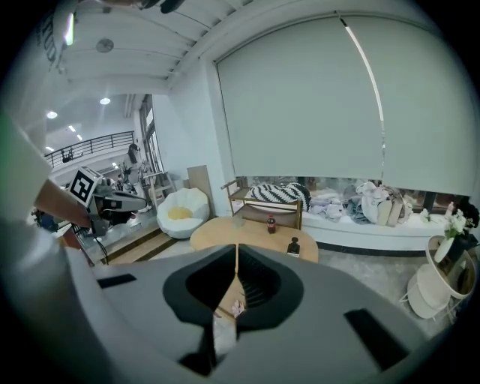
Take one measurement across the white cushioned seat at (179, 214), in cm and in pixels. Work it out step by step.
Real span ≈ 87.0 cm
Opposite edges: (162, 231), (203, 192)
Span in the image = √((203 - 162)² + (231 - 192)²) = 57 px
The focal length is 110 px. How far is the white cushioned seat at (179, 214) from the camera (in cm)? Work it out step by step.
Distance from the camera = focal length · real span / span in the image = 110 · 87.0 / 57 = 167.9 cm
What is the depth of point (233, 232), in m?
0.928
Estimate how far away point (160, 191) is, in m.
2.391
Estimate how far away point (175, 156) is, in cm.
226.4
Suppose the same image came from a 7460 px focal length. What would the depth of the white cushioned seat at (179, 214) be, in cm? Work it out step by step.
Distance from the camera = focal length · real span / span in the image = 7460 · 87.0 / 57 = 11386.3 cm
